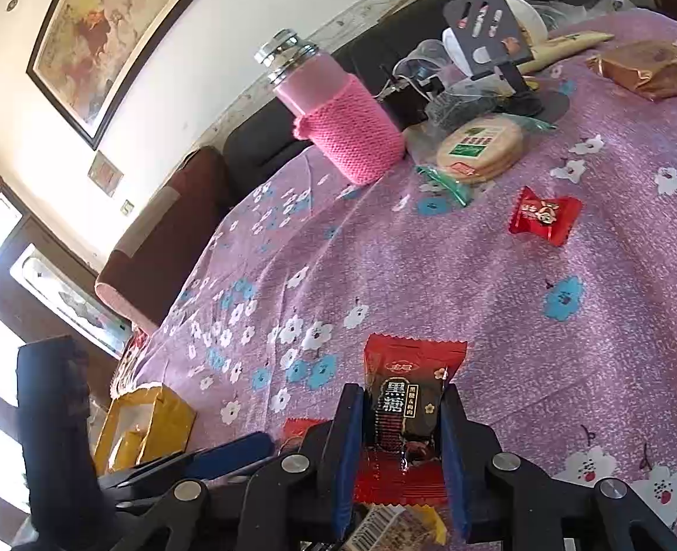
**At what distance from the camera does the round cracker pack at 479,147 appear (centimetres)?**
26.0 cm.

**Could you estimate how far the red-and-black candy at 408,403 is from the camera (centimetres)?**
10.3 cm.

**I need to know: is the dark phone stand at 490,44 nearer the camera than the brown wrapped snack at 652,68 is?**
No.

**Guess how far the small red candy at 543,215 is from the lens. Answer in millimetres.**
175 mm.

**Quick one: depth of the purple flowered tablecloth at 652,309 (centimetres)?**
11.1 cm.

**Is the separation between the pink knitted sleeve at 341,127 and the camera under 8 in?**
No.

